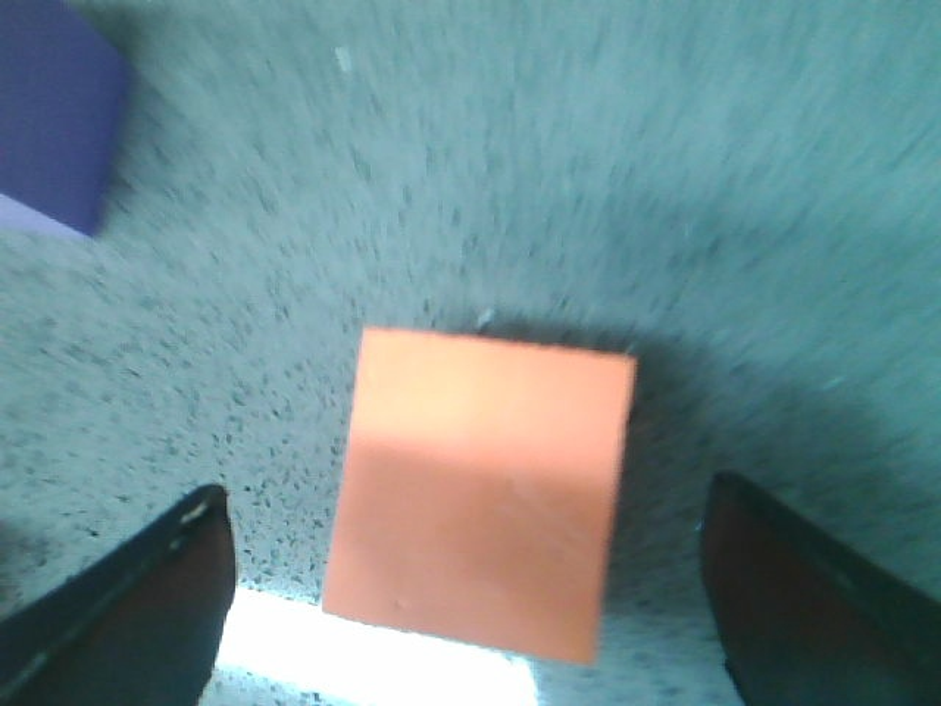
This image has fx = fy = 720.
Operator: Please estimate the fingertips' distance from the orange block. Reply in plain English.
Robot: The Euclidean distance from the gripper fingertips to the orange block is 1.5 inches.
